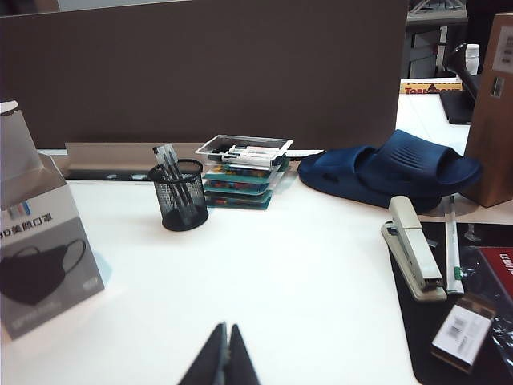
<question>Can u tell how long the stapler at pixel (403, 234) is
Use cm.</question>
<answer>About 14.9 cm</answer>
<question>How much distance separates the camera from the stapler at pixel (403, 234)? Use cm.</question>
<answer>About 50.0 cm</answer>
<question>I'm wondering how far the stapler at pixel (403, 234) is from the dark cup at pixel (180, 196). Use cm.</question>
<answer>About 34.9 cm</answer>
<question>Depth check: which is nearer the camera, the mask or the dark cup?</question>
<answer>The mask</answer>
